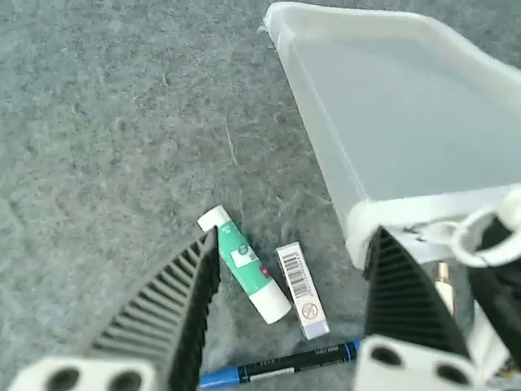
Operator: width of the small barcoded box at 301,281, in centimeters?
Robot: 1.6 centimeters
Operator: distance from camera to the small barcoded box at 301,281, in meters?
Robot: 0.241 meters
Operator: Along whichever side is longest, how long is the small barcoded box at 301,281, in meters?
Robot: 0.061 meters
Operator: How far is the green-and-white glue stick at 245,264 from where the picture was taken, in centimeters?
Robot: 23.7 centimeters
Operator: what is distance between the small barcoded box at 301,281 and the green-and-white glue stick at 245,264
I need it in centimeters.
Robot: 3.9 centimeters
